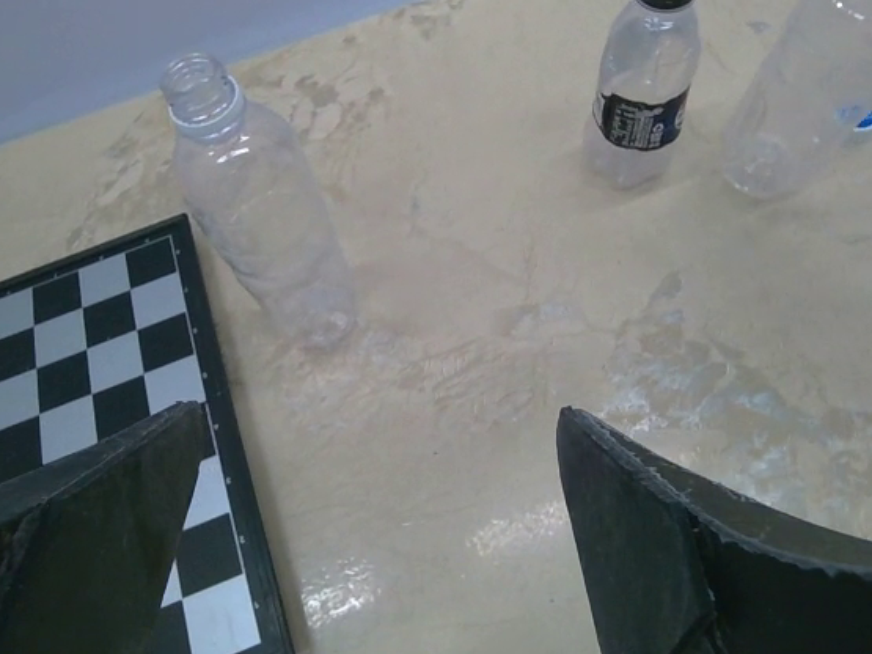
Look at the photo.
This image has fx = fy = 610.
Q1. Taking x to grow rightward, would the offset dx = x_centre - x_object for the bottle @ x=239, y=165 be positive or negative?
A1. positive

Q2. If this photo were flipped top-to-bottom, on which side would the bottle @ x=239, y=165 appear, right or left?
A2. left

